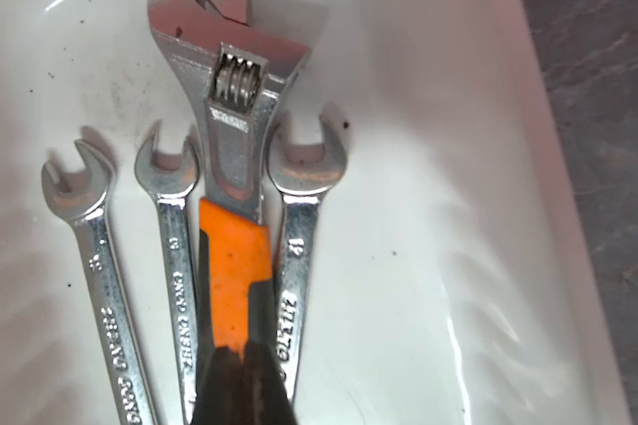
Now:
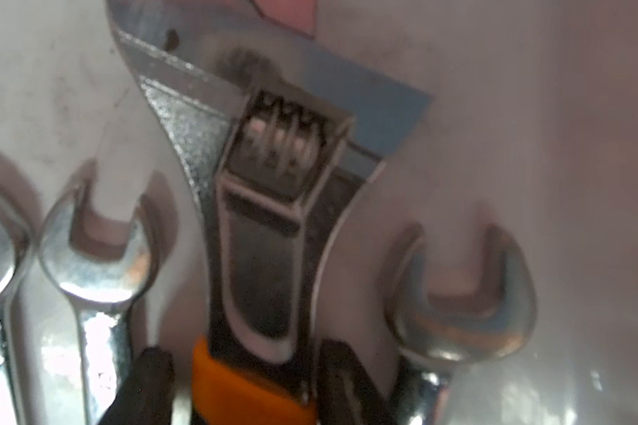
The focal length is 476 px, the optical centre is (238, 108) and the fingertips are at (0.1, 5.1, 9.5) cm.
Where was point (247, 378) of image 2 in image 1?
[228, 210]
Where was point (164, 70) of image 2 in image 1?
[177, 49]
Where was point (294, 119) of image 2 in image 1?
[241, 67]
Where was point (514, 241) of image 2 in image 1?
[352, 122]
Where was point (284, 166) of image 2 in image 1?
[238, 93]
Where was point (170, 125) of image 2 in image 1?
[184, 78]
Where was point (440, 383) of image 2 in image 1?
[314, 214]
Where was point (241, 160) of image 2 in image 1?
[218, 93]
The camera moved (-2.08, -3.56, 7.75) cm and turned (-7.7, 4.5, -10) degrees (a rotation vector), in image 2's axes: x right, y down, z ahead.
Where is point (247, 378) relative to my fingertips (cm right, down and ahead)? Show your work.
Match in image 1: (228, 210)
Lens distortion: small
Without the rotation = (228, 210) rotated by (7.7, -4.5, 10) degrees = (179, 139)
Disparity in y = 139 - 378 = -239 px
Pixels from centre = 139 - 108 = 31 px
Depth = (focal length * move down - pixels from centre * move ahead) / disparity = (476 * (-3.56) - 31 * 7.75) / (-239) = (-1694.56 - 240.25) / (-239) = -1934.81 / (-239) = 8.1 cm
Right of the camera: about 0.1 cm
Down from the camera: about 4.3 cm
Offset = (right, down, depth) - fingertips = (0.1, 4.3, 8.1) - (0.1, 5.1, 9.5) = (0.0, -0.8, -1.4) cm
Between the fingers? maybe
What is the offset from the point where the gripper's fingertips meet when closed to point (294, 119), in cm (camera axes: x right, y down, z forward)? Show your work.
Match in image 1: (241, 67)
Lens distortion: small
Without the rotation = (241, 67) rotated by (7.7, -4.5, 10) degrees = (216, -1)
Disparity in y = -1 - 119 = -120 px
Pixels from centre = -1 - 108 = -109 px
Depth = (focal length * move down - pixels from centre * move ahead) / disparity = (476 * (-3.56) - (-109) * 7.75) / (-120) = (-1694.56 - (-844.75)) / (-120) = -849.81 / (-120) = 7.1 cm
Right of the camera = (x - centre x) * depth / focal length = (294 - 238) * 7.1 / 476 = 0.8 cm
Down from the camera = (y - centre y) * depth / focal length = (119 - 108) * 7.1 / 476 = 0.2 cm
Offset = (right, down, depth) - fingertips = (0.8, 0.2, 7.1) - (0.1, 5.1, 9.5) = (0.7, -4.9, -2.4) cm
Between the fingers? no
